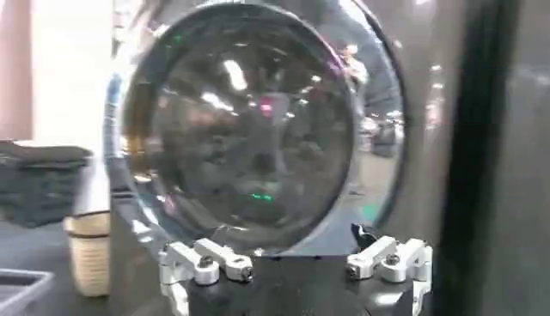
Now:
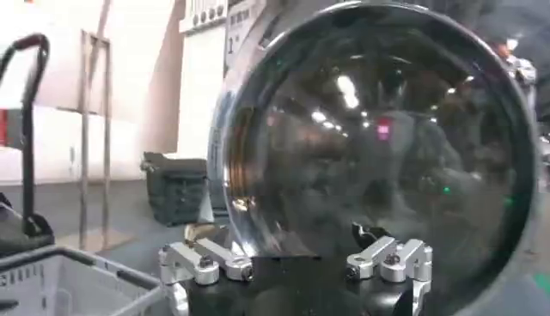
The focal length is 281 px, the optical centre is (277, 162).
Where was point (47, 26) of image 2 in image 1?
out of view
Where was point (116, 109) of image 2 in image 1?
out of view
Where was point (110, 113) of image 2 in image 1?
out of view
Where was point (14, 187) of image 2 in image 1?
out of view
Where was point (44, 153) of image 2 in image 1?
out of view
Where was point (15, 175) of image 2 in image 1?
out of view
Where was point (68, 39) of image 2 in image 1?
out of view
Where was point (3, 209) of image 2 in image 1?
out of view
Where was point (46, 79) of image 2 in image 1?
out of view
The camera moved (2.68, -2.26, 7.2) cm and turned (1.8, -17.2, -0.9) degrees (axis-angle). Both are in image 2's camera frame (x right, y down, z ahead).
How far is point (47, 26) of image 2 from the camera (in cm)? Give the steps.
Match in image 1: out of view, so can't triangulate
Depth ≈ 115.0 cm
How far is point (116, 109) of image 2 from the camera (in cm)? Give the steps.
Match in image 1: out of view, so can't triangulate
Depth ≈ 152.1 cm
